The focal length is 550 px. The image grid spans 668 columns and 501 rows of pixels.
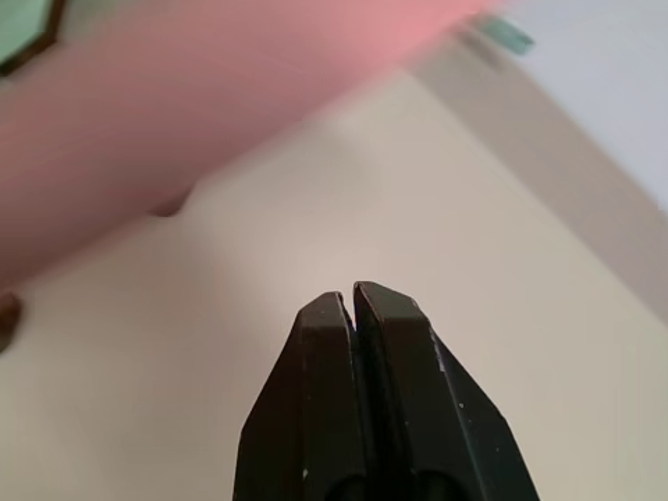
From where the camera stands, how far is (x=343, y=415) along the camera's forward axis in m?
0.064

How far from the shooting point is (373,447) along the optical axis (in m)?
0.067

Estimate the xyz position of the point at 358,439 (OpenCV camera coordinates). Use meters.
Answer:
(0.003, 0.021, 0.061)

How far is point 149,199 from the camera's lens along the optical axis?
0.080 metres

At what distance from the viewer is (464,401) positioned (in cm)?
6.9

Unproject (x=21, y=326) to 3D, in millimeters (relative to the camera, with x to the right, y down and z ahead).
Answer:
(-113, 27, 189)

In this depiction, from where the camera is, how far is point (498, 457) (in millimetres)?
63

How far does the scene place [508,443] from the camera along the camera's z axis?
6.5 centimetres

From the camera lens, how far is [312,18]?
0.249ft

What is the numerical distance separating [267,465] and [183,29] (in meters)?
0.059

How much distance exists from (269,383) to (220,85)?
1.63 inches

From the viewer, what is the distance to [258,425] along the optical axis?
0.217ft

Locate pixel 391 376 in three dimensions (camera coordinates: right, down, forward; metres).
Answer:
(0.007, 0.016, 0.068)

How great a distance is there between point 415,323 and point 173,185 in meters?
0.040

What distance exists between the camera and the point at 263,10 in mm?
76
